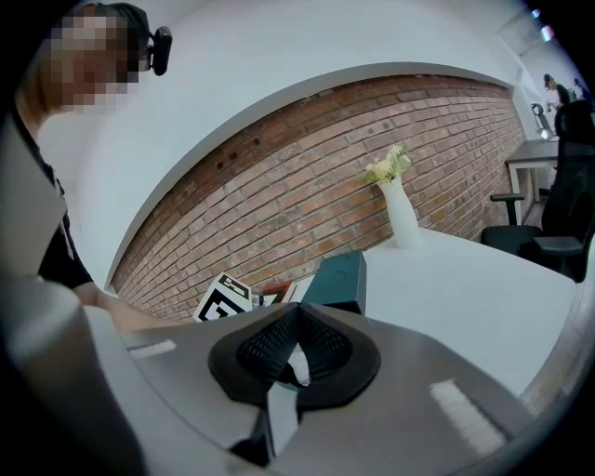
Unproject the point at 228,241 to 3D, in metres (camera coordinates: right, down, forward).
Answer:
(-0.336, 0.029, 0.612)

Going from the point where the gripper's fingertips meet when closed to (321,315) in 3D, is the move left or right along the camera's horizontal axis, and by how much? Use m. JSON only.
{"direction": "right", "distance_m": 0.021}

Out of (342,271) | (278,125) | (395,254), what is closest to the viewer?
(342,271)

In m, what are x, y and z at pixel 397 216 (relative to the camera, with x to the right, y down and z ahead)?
(0.328, -0.064, 0.417)

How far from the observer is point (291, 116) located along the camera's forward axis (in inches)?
18.99

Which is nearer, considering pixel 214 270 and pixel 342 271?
pixel 342 271

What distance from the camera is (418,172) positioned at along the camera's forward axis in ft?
1.606

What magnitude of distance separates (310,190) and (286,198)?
0.327 ft

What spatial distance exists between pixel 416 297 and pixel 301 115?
0.728 m

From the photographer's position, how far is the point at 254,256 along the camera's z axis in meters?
0.617

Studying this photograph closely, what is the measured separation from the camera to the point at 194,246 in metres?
0.633

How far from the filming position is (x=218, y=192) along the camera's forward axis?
569 millimetres

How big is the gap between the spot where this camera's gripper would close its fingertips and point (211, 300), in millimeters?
124

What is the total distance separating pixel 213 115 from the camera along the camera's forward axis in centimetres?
36.8

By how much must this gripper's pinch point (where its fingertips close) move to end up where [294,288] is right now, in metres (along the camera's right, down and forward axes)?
(-0.018, 0.173, 0.461)

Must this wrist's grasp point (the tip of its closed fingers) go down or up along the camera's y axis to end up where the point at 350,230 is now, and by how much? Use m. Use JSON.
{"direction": "up", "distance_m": 0.074}

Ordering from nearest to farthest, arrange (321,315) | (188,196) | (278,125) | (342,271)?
(321,315), (342,271), (278,125), (188,196)

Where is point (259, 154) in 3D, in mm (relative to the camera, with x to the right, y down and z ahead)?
(-168, -335, 526)

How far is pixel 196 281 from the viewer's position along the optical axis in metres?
0.676

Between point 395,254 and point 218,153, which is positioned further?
point 218,153

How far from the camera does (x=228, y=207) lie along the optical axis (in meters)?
0.581

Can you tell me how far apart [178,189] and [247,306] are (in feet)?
2.560

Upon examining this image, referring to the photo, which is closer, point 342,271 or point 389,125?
point 342,271

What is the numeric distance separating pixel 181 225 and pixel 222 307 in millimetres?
717

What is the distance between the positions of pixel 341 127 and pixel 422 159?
403mm

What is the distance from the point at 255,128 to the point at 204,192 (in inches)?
14.71

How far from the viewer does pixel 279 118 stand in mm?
487
